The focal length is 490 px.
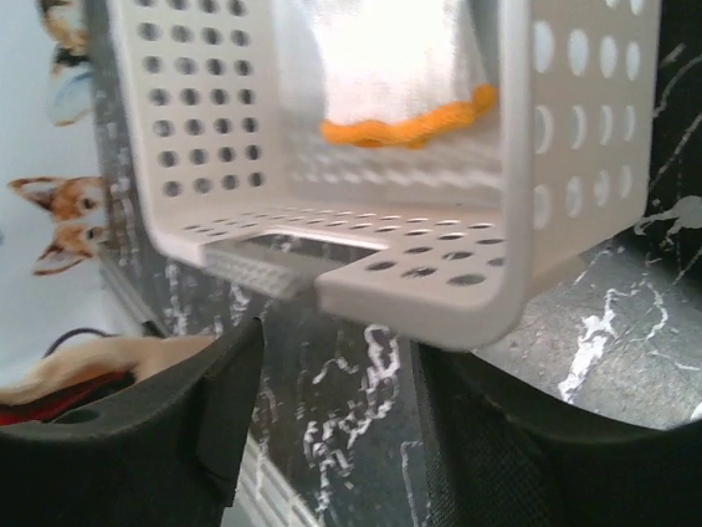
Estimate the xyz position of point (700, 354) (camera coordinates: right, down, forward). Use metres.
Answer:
(0.102, 0.027, 0.142)

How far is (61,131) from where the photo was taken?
64.4 cm

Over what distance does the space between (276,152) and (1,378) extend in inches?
27.04

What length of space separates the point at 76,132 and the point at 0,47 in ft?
0.406

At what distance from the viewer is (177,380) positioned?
92mm

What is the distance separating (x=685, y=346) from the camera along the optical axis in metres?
0.145

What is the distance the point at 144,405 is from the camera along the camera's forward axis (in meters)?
0.078

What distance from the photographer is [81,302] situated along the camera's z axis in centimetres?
75.3

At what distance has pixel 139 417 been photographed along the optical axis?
0.072 m

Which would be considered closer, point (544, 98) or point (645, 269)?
point (544, 98)

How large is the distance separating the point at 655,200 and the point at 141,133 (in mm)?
223

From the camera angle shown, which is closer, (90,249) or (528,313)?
(528,313)

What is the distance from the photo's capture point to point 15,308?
2.273 feet

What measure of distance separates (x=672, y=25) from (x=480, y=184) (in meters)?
0.075

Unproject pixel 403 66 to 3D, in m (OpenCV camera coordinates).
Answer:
(0.018, -0.068, 0.168)

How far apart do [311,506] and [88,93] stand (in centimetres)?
59.7

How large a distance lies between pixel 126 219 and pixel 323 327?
0.398m

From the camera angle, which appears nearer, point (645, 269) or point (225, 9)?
point (645, 269)

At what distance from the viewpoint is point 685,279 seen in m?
0.141

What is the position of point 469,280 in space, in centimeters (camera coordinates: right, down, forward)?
(2.8, 0.4, 11.4)

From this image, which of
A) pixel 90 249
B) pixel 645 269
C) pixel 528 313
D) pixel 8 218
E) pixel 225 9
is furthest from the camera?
pixel 90 249

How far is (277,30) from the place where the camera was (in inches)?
10.45

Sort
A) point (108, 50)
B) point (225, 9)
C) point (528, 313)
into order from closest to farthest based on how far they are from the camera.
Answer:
point (528, 313) → point (225, 9) → point (108, 50)
